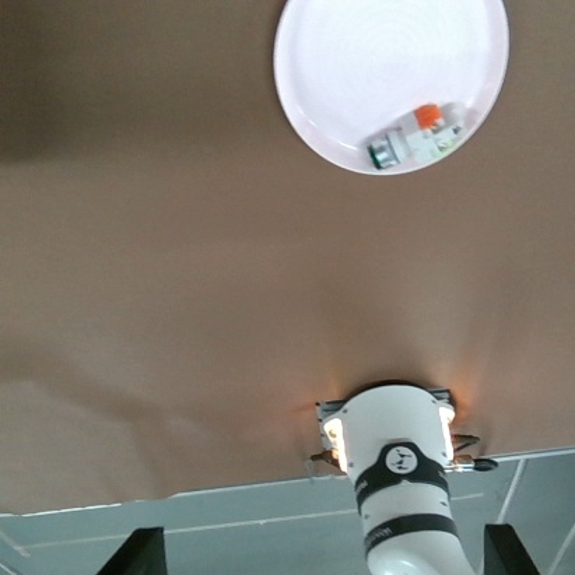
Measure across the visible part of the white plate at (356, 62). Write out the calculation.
Actual size ≈ 18.6 cm
Opposite edges: (277, 87), (500, 87)
Size in the image = 500 - 277 = 223 px
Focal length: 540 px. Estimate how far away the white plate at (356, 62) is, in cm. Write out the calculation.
Depth = focal length * actual size / size in the image = 540 * 18.6 / 223 = 45.0 cm
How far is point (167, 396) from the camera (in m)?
0.710
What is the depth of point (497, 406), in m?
0.812
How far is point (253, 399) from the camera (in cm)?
73.3
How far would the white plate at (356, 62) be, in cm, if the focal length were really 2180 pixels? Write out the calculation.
Depth = focal length * actual size / size in the image = 2180 * 18.6 / 223 = 181.8 cm
